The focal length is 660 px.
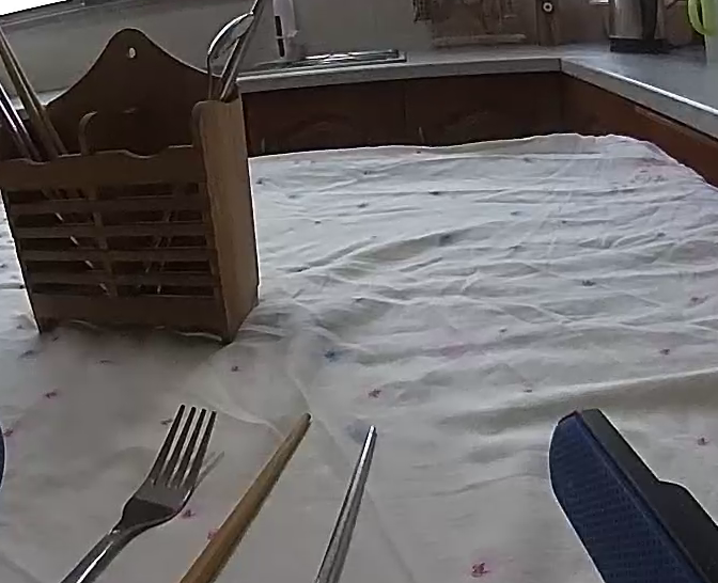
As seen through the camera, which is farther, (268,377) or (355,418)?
(268,377)

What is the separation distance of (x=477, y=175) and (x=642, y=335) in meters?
0.337

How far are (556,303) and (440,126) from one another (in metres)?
1.087

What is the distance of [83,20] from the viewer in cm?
191.5

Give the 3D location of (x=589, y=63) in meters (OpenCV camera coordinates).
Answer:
(0.462, -0.430, 1.179)

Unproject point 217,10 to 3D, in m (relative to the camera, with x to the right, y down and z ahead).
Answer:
(-0.427, -0.869, 1.870)

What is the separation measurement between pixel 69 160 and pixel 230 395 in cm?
16.3

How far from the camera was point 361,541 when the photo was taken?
0.225 metres

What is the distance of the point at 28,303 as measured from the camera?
0.432 meters

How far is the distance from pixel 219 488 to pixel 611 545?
0.196 meters

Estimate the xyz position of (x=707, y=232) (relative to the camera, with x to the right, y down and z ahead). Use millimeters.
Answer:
(266, -37, 447)

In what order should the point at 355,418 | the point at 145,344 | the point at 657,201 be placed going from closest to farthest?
1. the point at 355,418
2. the point at 145,344
3. the point at 657,201

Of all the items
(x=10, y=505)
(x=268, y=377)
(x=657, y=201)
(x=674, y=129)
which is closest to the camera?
(x=10, y=505)

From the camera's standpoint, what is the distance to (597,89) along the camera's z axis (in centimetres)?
109.0

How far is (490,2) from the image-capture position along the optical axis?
5.301ft

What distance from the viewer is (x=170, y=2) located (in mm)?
1873

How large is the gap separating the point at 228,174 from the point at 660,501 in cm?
32.0

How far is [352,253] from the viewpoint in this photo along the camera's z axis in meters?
0.487

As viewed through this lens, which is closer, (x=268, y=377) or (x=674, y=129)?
(x=268, y=377)

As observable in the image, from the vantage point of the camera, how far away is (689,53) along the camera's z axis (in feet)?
4.288

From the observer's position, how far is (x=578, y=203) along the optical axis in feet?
1.783

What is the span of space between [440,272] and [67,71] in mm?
1985

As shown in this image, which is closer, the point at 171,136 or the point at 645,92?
the point at 171,136
